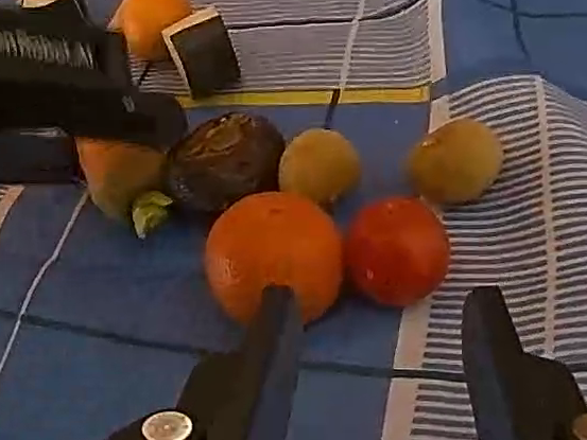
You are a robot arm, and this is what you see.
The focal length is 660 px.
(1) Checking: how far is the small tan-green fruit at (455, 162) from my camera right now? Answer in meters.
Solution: Approx. 0.193 m.
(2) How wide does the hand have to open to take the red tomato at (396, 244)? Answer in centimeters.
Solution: Approx. 2.8 cm.
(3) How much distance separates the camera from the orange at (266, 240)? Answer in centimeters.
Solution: Approx. 16.9 cm.
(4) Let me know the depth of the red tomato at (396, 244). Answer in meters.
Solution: Approx. 0.170 m.
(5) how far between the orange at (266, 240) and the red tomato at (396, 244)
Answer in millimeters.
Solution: Approx. 34 mm.
